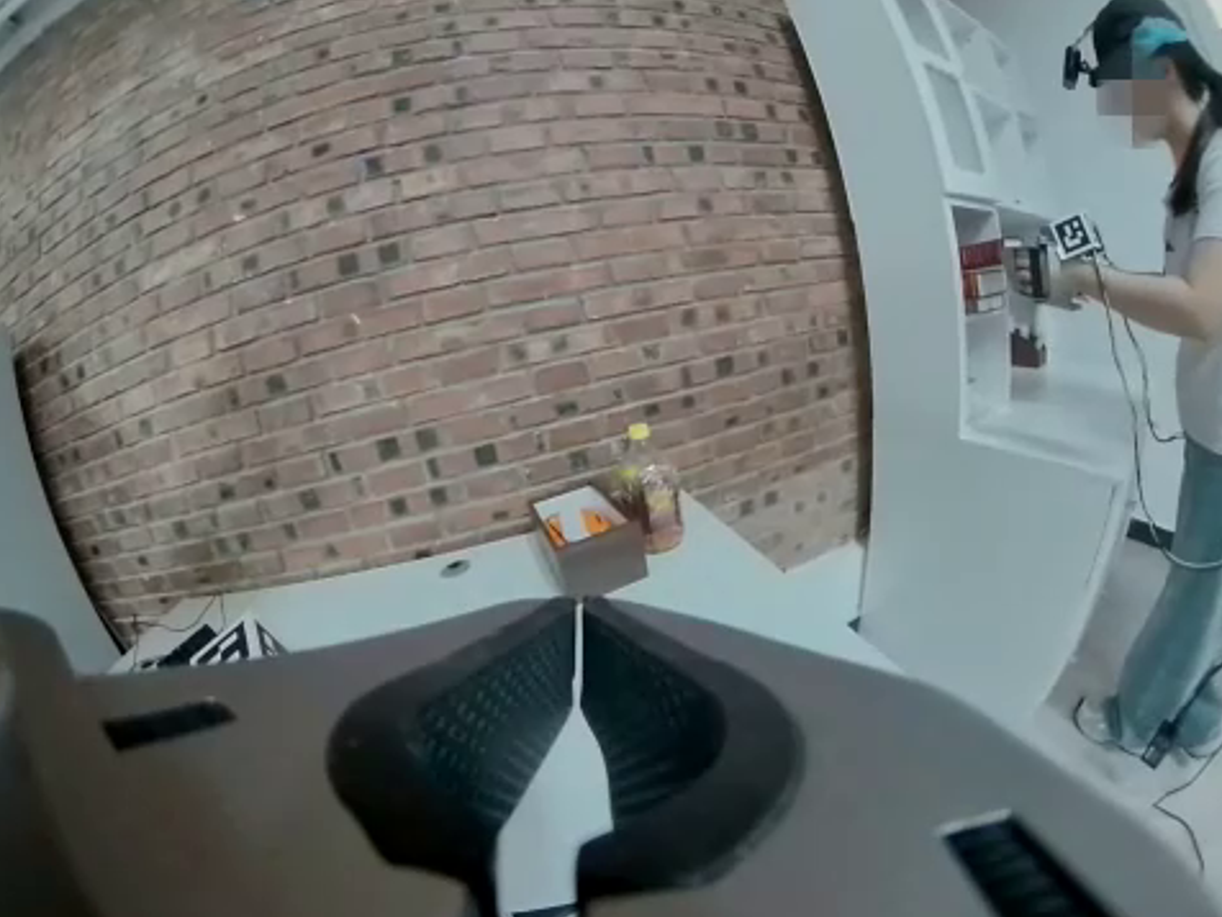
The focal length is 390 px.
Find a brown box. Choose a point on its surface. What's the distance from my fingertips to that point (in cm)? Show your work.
Where the fingertips would meet: pixel (565, 590), depth: about 10.7 cm
Brown box: pixel (604, 563), depth: about 51.0 cm
Ahead = object depth - fingertip depth = 51.0 - 10.7 = 40.3 cm
Right of the fingertips: about 2.7 cm
Down from the fingertips: about 16.1 cm
Straight-line distance = sqrt(ahead^2 + right^2 + down^2) = sqrt(40.3^2 + 2.7^2 + 16.1^2) = 43.5 cm
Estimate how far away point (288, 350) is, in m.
0.61
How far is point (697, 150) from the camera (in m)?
0.74
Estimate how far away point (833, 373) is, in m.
0.91
